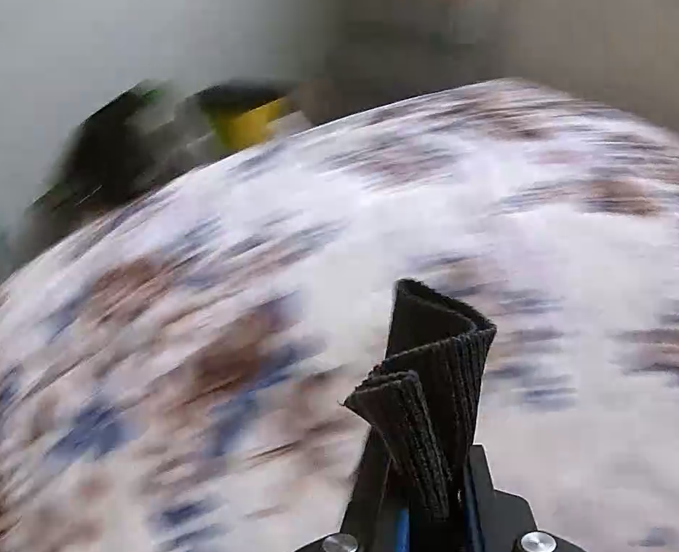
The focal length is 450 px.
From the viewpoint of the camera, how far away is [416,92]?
1.485 metres

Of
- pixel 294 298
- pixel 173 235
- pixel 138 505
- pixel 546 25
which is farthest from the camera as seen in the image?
pixel 546 25

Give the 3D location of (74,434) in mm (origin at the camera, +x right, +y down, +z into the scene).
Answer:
(-219, 113, 295)

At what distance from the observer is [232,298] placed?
416mm

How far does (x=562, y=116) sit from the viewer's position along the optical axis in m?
0.880

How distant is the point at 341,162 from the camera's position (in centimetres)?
65.8

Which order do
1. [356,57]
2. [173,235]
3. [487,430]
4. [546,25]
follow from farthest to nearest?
[356,57]
[546,25]
[173,235]
[487,430]

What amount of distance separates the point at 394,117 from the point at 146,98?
75.4 cm

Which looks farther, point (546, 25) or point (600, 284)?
point (546, 25)

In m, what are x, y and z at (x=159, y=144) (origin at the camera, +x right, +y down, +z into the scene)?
(-0.528, -0.382, 1.171)

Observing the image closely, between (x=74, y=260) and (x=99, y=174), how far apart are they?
2.608ft

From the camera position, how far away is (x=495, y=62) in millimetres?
1314

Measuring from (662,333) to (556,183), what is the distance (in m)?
0.311

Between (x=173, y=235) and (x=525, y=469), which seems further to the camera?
(x=173, y=235)

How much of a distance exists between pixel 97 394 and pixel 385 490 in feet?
1.064

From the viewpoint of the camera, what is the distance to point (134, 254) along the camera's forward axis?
494 millimetres

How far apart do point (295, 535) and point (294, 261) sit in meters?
0.278

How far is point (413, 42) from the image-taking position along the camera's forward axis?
1.395 metres

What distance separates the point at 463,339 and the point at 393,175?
1.806 feet

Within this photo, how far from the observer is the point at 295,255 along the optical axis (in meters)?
0.469

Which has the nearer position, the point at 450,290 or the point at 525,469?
the point at 525,469

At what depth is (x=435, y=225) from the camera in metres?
0.511

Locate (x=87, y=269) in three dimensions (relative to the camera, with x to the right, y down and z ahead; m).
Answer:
(-0.309, -0.018, 0.480)
